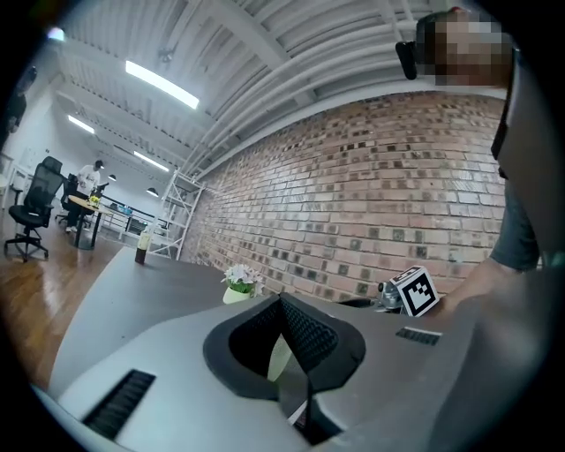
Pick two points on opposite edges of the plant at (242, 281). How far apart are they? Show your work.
Real size ≈ 13.5 cm
Opposite edges: (239, 292), (248, 265)
Size in the image = sqrt((248 - 239)^2 + (292 - 265)^2) = 28 px
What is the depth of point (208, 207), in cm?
190.5
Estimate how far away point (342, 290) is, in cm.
52.0
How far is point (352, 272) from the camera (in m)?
0.522
